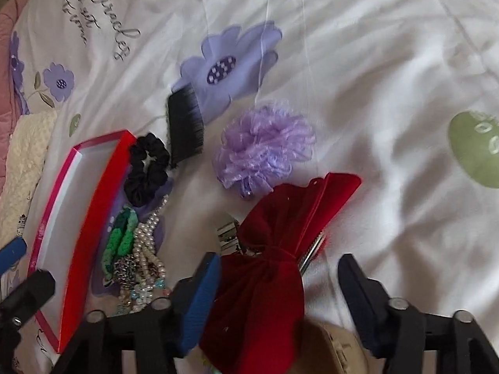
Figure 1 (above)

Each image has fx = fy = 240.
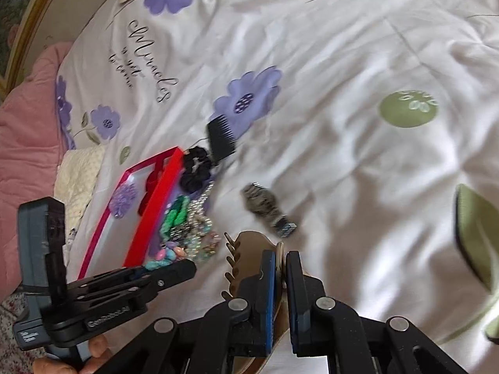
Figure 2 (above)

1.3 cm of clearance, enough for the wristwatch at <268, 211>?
No.
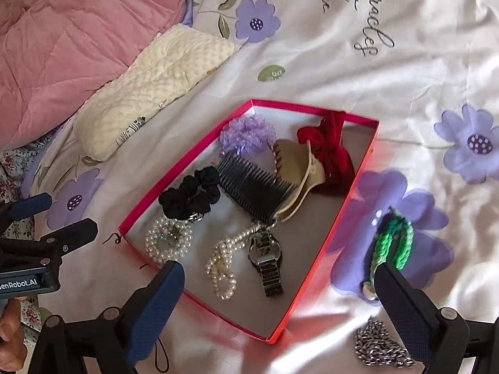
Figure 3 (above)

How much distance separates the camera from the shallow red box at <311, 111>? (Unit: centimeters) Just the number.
33.8
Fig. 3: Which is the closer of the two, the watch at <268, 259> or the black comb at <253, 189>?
watch
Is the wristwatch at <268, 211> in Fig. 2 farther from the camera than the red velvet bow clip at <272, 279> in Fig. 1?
Yes.
